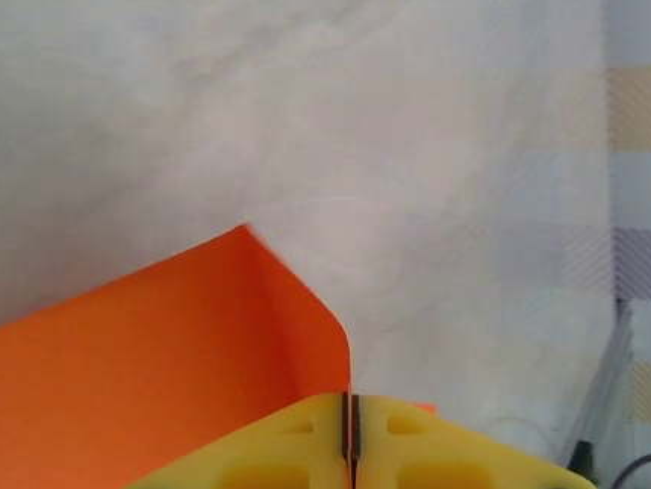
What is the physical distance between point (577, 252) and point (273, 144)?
1.178ft

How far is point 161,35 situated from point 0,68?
3.9 cm

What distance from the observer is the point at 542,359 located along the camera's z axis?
1.340 feet

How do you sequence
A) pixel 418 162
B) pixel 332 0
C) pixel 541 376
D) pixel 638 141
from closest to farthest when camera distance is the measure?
pixel 332 0, pixel 418 162, pixel 541 376, pixel 638 141

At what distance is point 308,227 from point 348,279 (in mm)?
31

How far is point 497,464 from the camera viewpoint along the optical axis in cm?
7.0

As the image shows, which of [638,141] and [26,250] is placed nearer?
[26,250]

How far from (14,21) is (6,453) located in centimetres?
8.4

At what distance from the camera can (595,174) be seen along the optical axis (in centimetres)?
49.5

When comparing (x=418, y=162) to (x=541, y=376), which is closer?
(x=418, y=162)

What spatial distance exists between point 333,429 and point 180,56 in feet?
0.337

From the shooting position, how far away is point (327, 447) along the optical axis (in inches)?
2.94

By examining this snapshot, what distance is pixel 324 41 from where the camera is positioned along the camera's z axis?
0.188 metres

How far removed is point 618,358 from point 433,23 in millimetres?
512

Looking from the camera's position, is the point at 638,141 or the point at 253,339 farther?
the point at 638,141

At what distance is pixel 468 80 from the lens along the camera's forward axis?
0.278 m

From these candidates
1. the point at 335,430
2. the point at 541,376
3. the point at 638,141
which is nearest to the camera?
the point at 335,430

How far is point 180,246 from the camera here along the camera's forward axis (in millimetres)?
151

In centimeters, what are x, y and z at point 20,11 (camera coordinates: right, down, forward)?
(-5.9, -4.5, 11.3)

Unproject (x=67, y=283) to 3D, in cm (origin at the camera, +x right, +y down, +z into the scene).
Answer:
(-5.4, 0.8, 12.8)

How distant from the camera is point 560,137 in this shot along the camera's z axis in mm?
405

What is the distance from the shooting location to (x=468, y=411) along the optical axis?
0.310 m

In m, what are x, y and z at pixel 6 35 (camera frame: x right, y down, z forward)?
(-0.061, -0.040, 0.112)
